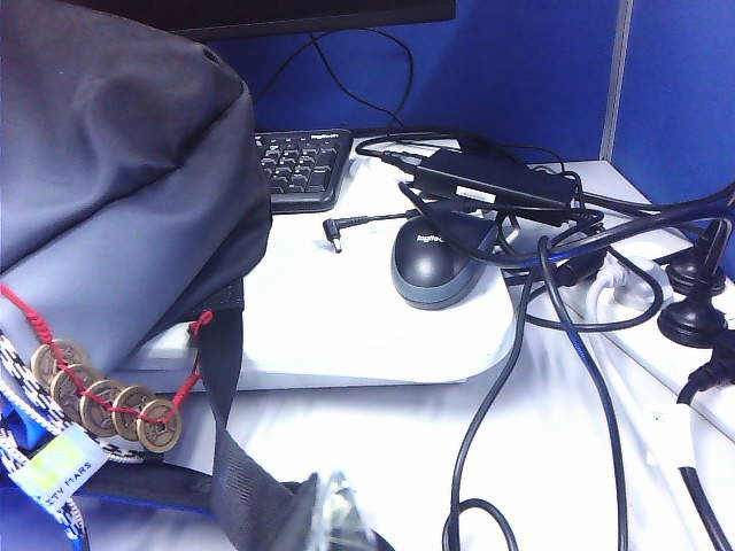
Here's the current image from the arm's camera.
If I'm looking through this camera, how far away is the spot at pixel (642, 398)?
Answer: Its depth is about 308 millimetres.
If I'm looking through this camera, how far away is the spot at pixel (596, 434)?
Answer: Its depth is about 288 millimetres.
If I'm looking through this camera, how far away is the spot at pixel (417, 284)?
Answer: Its depth is about 328 millimetres.
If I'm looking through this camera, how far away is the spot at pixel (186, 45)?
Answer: Its depth is about 296 millimetres.
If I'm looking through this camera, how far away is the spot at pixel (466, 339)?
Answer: Its depth is about 305 millimetres.
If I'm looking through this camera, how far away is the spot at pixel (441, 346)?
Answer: Its depth is about 301 millimetres.
